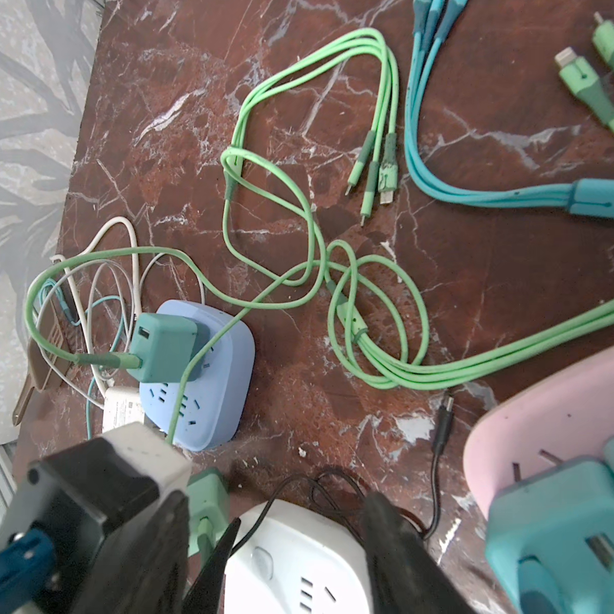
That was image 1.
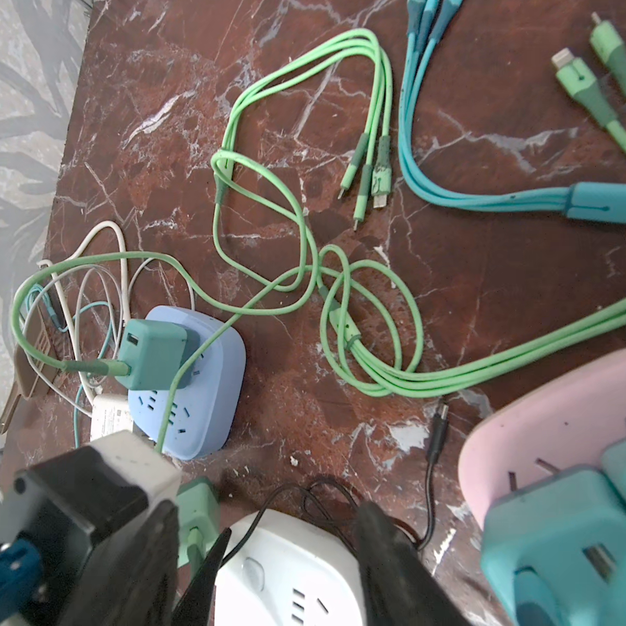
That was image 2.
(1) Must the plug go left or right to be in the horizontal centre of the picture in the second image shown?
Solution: left
